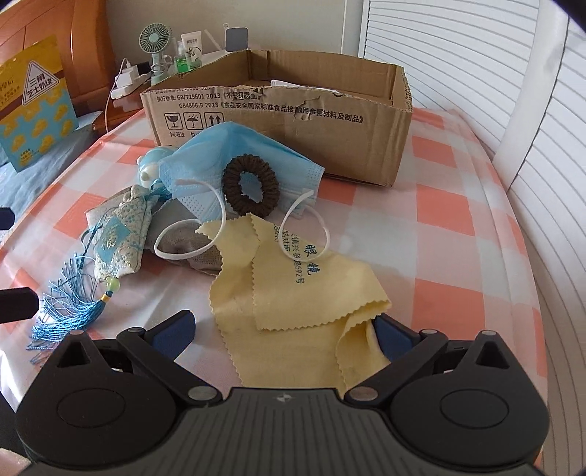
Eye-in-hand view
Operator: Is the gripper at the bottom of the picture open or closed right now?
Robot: Open
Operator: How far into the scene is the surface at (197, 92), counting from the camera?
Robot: Estimated at 8 inches.
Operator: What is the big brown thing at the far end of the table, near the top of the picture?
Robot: An open cardboard box
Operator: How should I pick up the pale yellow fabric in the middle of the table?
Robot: Pinch a raised fold and lift slowly so nothing lying on it gets dragged along.
